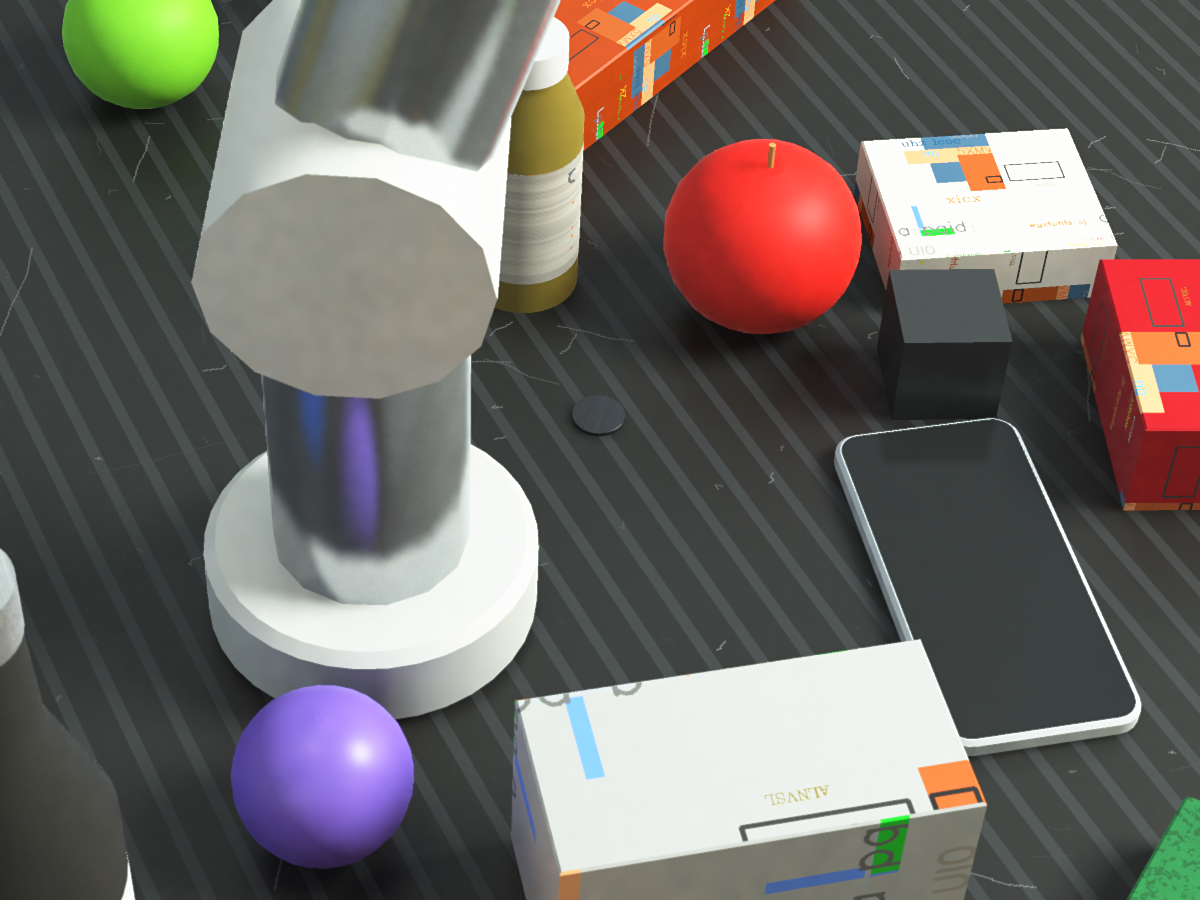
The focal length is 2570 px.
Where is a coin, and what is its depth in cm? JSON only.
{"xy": [598, 415], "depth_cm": 95.5}
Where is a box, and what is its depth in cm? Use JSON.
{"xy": [749, 785], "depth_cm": 75.2}
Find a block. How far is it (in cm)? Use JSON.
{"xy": [943, 344], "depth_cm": 93.5}
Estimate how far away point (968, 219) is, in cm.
100.1
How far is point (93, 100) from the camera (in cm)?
107.6
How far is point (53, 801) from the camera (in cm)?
62.7
